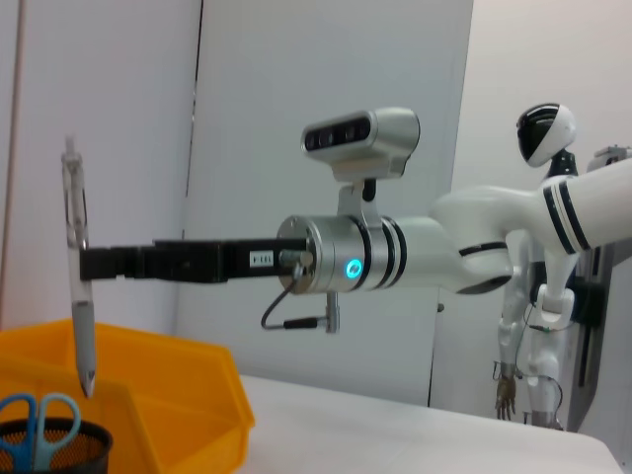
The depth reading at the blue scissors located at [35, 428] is 0.38 m.
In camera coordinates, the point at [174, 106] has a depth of 0.87 m.
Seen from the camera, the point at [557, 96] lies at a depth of 2.59 m.
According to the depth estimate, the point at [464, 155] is 2.70 m from the camera.
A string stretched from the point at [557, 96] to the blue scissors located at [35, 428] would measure 2.63 m.
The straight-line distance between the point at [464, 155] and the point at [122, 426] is 2.46 m.
